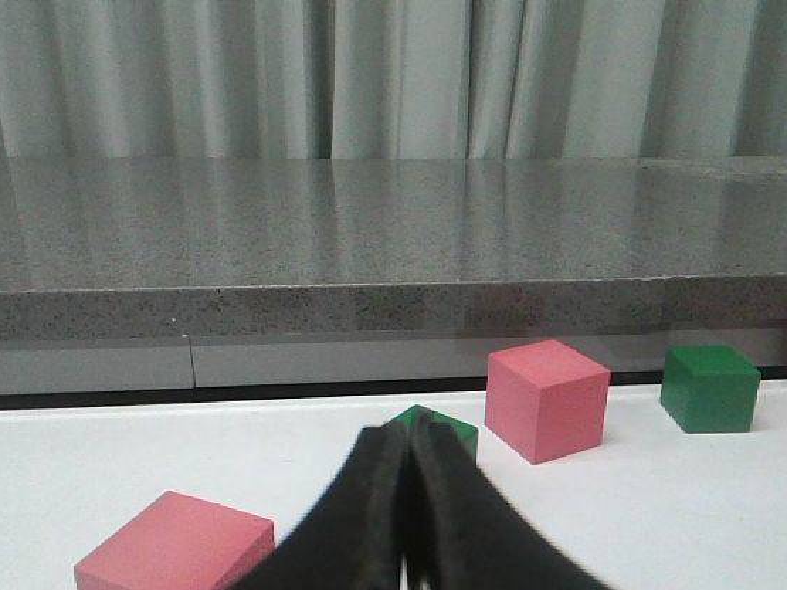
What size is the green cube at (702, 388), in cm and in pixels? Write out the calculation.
Real size ≈ 6.6 cm
Edges: (661, 388), (756, 388)
Apparent size = 756 - 661 = 95 px
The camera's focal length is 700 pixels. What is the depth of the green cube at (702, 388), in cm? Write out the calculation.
Depth = focal length × real size / apparent size = 700 × 6.6 / 95 = 48.6 cm
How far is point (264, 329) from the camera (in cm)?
52.5
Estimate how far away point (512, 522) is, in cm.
8.1
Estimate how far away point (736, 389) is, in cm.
49.1
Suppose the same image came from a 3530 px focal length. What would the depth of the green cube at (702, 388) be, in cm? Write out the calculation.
Depth = focal length × real size / apparent size = 3530 × 6.6 / 95 = 245.2 cm
